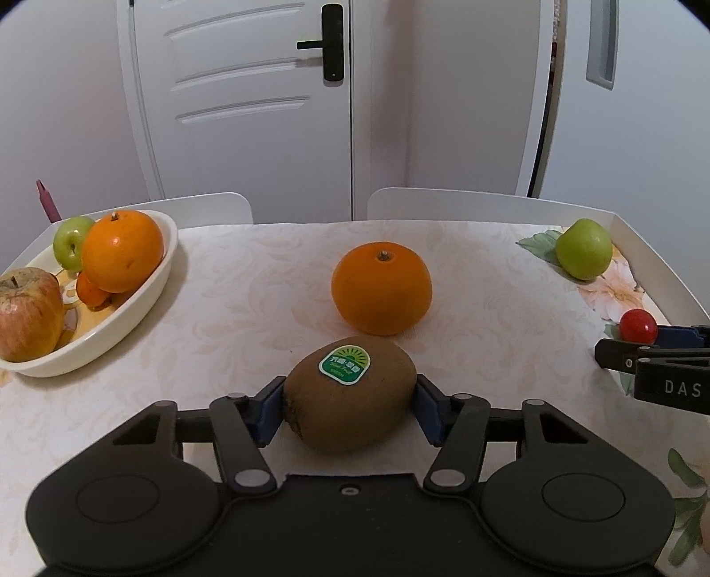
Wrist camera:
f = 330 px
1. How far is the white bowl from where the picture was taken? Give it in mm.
~156 mm
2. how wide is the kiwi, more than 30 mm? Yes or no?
yes
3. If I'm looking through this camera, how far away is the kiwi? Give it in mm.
~120 mm
